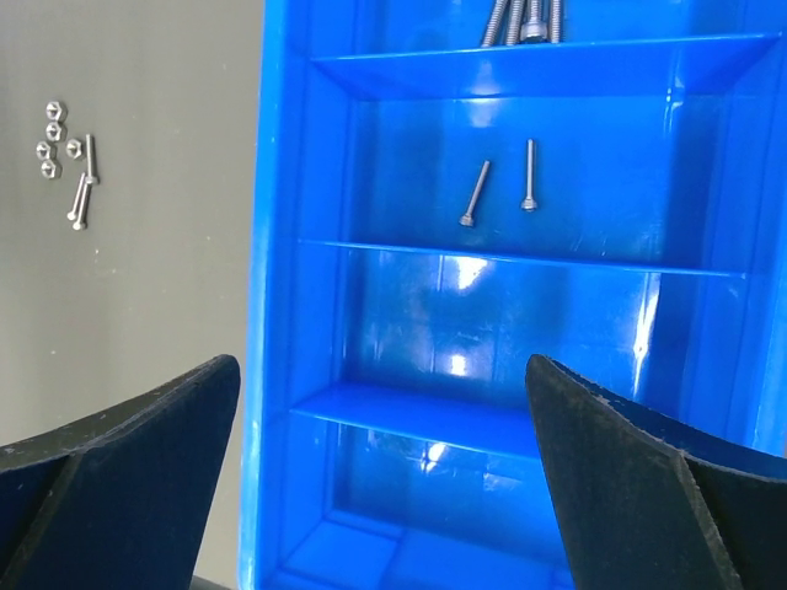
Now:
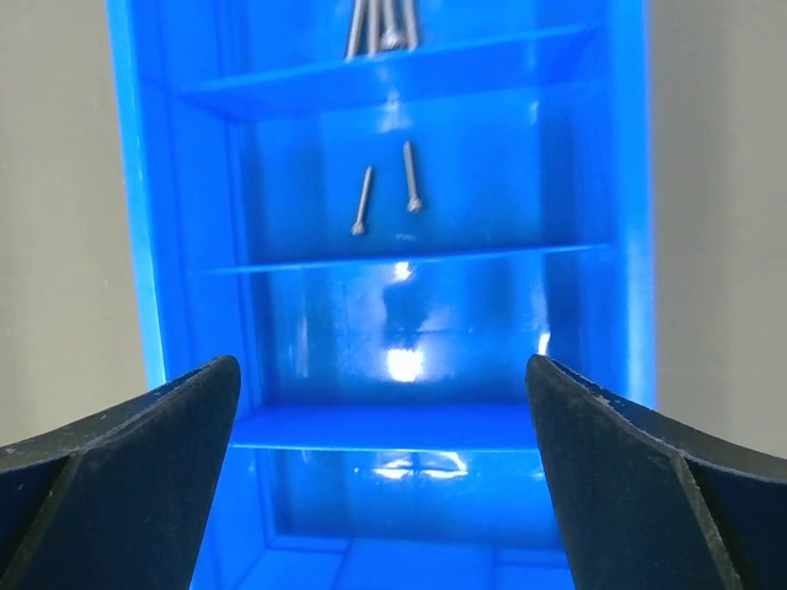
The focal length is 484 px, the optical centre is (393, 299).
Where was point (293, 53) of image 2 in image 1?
[426, 35]
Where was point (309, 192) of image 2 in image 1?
[420, 177]
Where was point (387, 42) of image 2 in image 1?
[528, 32]
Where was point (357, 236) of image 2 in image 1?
[463, 228]
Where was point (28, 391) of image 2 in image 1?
[125, 329]
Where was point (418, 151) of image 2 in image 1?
[540, 150]
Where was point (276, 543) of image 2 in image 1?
[332, 517]
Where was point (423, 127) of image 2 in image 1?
[548, 125]
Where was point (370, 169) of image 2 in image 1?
[488, 162]
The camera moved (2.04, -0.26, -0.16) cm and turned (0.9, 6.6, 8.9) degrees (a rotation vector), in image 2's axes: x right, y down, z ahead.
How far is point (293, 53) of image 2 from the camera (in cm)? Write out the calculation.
Match in image 1: (426, 35)
Lens distortion: small
Without the rotation = (426, 35) rotated by (-0.9, -6.6, -8.9) degrees = (330, 46)
Disparity in x = 330 - 293 = 37 px
Pixels from centre = 330 - 393 = -63 px
Depth = (focal length · move right - pixels from centre · move ahead) / disparity = (484 · 2.04 - (-63) · (-0.16)) / 37 = (987.36 - 10.08) / 37 = 977.28 / 37 = 26.4 cm
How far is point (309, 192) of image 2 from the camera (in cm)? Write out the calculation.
Match in image 1: (420, 177)
Lens distortion: small
Without the rotation = (420, 177) rotated by (-0.9, -6.6, -8.9) degrees = (346, 186)
Disparity in x = 346 - 309 = 37 px
Pixels from centre = 346 - 393 = -47 px
Depth = (focal length · move right - pixels from centre · move ahead) / disparity = (484 · 2.04 - (-47) · (-0.16)) / 37 = (987.36 - 7.52) / 37 = 979.84 / 37 = 26.5 cm
